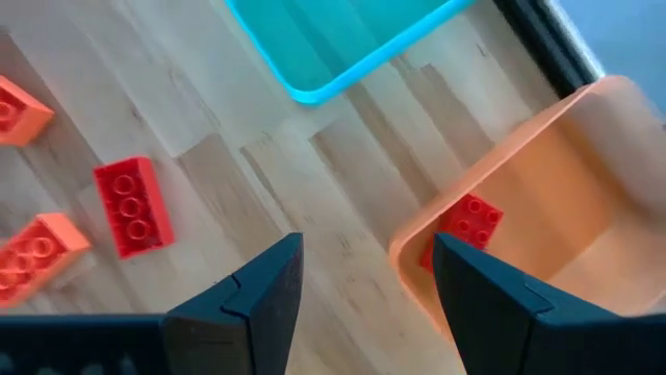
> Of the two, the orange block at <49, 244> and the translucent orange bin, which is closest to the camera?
The orange block.
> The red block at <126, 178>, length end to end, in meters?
Approx. 0.064 m.
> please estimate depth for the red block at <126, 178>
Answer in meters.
Approx. 0.230 m.
